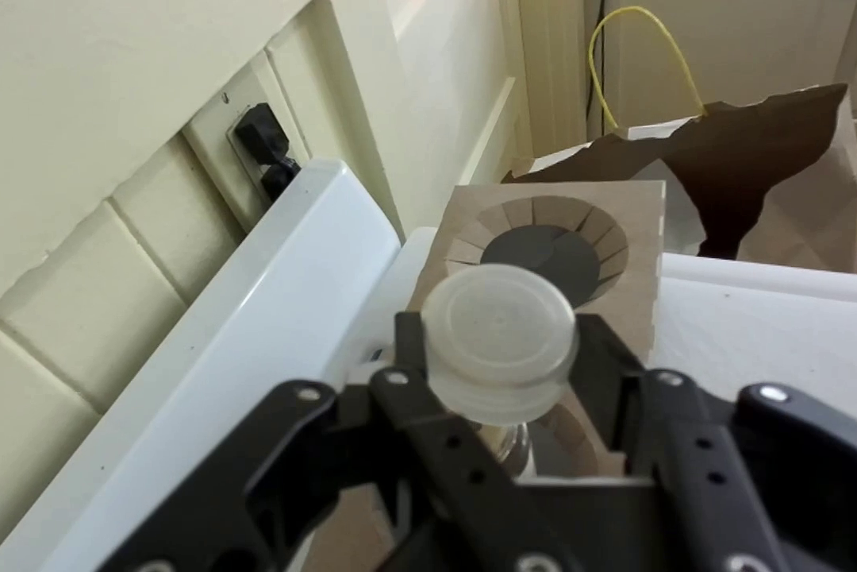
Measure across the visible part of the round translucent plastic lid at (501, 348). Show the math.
Physical size ≈ 4.7 cm
Opposite edges: (491, 264), (511, 426)
Size in the image = √((511 − 491)² + (426 − 264)²) = 163 px
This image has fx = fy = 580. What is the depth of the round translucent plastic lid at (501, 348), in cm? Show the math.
Depth = focal length × physical size ÷ size in the image = 580 × 4.7 ÷ 163 = 16.7 cm
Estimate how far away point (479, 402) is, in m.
0.159
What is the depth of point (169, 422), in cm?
29.8
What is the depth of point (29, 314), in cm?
28.5
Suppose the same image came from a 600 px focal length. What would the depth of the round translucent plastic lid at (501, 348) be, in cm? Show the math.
Depth = focal length × physical size ÷ size in the image = 600 × 4.7 ÷ 163 = 17.3 cm
